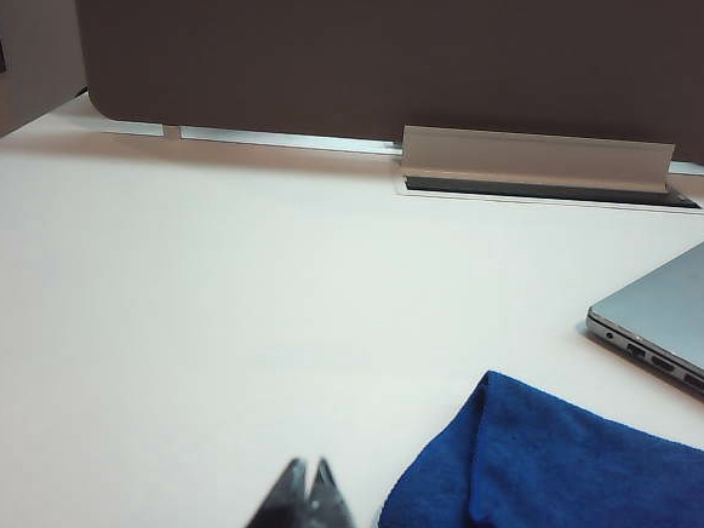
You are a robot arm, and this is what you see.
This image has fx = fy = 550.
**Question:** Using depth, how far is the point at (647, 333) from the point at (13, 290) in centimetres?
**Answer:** about 46.9 cm

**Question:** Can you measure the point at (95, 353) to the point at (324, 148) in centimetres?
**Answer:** about 51.7 cm

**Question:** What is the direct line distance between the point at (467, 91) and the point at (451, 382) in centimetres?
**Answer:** about 49.6 cm

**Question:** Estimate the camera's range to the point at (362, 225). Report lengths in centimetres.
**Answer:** about 57.4 cm

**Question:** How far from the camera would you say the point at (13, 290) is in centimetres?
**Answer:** about 42.3 cm

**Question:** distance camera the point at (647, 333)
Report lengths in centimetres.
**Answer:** about 39.3 cm

